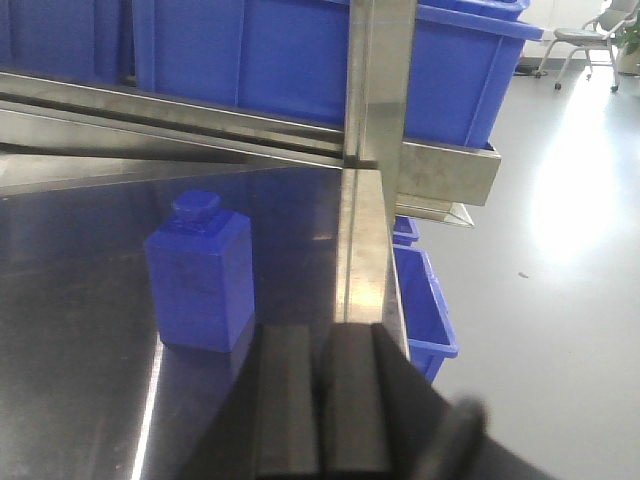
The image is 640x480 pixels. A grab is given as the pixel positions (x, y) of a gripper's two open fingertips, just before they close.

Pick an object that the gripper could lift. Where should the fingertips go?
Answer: [[147, 285], [264, 232]]

